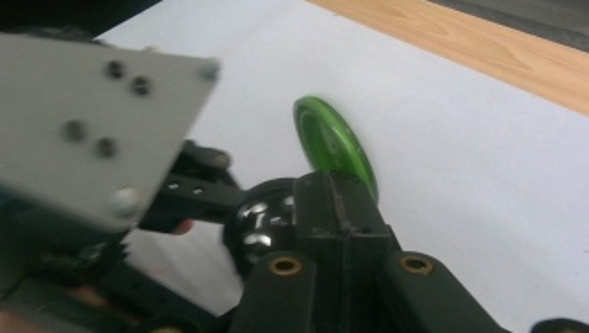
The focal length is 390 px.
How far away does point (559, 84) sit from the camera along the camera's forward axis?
0.317m

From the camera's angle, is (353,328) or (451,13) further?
(451,13)

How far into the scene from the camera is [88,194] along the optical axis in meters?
0.064

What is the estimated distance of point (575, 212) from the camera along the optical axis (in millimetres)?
224

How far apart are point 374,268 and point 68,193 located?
66mm

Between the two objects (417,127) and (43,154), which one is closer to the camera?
(43,154)

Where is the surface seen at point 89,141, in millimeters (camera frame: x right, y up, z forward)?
(-36, 4, 68)

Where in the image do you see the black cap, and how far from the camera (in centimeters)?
(258, 223), 13.8 centimeters

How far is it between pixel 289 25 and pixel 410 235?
0.249m

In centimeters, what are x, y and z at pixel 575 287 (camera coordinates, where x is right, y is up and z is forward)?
(14.6, -6.3, 19.8)

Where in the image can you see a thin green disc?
(328, 132)

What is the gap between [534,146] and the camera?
25.6cm

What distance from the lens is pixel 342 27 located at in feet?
1.216

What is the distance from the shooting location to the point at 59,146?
64 mm

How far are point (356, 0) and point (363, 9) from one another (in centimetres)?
2.0

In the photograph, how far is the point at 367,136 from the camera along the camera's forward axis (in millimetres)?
283

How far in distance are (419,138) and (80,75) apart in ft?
0.785

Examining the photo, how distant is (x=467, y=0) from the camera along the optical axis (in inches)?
66.92
